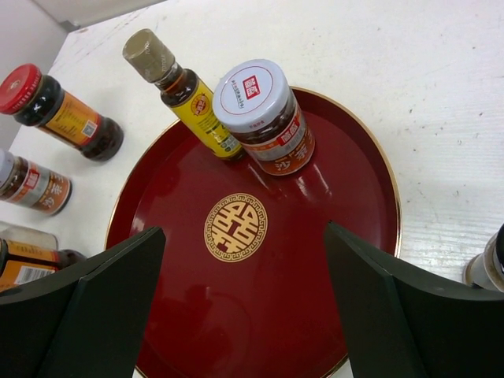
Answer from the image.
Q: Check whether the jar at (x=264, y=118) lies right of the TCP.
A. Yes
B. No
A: A.
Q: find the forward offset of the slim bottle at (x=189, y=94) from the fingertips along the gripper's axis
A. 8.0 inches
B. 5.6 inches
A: B.
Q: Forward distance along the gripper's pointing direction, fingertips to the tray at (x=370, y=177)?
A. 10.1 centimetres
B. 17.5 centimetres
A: A.
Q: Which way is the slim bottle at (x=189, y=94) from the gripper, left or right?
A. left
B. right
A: A.
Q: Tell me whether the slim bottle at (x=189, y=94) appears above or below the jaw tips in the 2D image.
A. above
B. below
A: A.
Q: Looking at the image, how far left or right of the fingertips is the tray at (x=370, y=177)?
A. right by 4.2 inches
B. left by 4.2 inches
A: A.
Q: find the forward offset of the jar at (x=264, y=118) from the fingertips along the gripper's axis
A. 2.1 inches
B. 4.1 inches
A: B.
